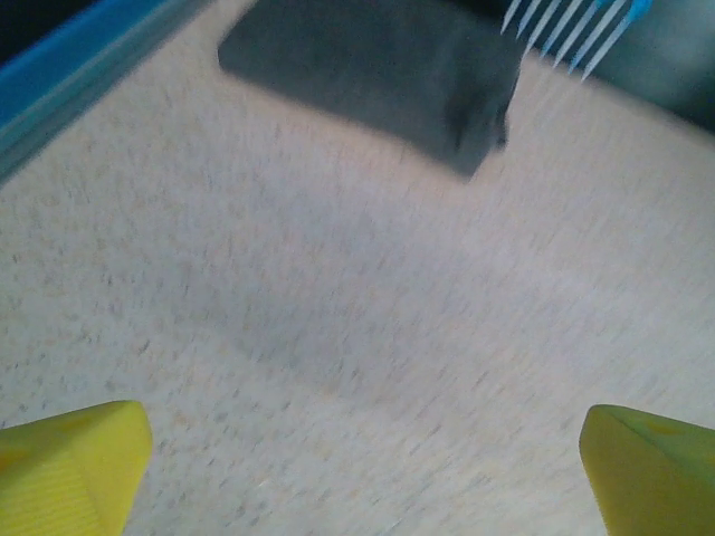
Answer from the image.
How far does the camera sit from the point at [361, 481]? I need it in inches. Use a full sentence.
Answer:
From the look of it, the point at [361, 481] is 9.3 in from the camera.
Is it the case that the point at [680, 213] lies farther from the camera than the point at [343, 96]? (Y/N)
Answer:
Y.
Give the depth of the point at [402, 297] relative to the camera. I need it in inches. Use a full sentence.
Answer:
The range from the camera to the point at [402, 297] is 11.8 in.
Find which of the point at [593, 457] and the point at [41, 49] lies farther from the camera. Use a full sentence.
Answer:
Of the point at [593, 457] and the point at [41, 49], the more remote from the camera is the point at [41, 49].
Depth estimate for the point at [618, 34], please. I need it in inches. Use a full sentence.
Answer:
Relative to the camera, the point at [618, 34] sits at a depth of 18.1 in.
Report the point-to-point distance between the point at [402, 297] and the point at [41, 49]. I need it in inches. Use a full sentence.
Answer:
The segment joining the point at [402, 297] and the point at [41, 49] has a length of 13.2 in.
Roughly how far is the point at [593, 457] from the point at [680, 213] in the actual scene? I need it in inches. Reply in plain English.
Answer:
Straight-line distance, the point at [593, 457] to the point at [680, 213]: 17.3 in.
